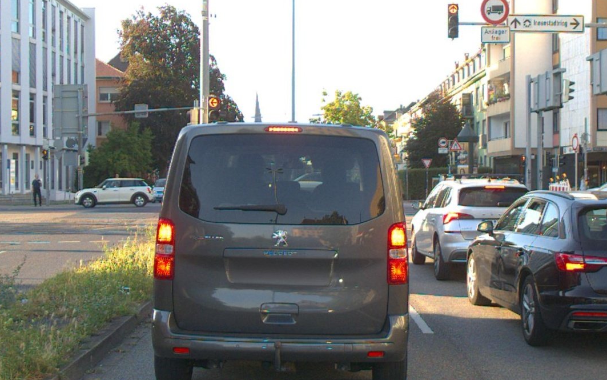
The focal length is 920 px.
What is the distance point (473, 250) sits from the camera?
1192 cm

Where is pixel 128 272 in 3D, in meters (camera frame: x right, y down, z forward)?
(-2.08, 0.93, 11.00)

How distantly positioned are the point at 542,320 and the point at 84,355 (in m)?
4.06

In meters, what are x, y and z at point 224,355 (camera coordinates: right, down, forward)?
(-0.53, 1.06, 6.21)

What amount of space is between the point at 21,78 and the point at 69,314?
2495 inches

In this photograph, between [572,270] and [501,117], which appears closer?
[572,270]

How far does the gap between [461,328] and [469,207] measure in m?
4.45

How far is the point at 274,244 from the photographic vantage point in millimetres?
6225

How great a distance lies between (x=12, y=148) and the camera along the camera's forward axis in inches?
2775

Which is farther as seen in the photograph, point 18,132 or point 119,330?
point 18,132

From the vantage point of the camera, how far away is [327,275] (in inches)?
247

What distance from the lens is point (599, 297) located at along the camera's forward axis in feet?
25.5

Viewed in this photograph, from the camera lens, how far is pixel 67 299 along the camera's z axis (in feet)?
33.8

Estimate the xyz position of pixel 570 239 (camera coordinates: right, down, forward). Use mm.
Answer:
(2390, 422, 8219)

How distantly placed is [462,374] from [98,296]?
356 cm

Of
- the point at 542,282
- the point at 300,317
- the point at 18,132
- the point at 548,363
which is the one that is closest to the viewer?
the point at 300,317

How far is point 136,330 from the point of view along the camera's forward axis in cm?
938

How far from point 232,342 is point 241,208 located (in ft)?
2.78

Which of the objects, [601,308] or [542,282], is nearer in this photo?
[601,308]

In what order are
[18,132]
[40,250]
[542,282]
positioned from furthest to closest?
[18,132] > [40,250] > [542,282]

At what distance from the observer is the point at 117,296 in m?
9.02

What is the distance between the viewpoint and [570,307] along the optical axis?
8.09 meters

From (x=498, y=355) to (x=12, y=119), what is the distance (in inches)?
2533
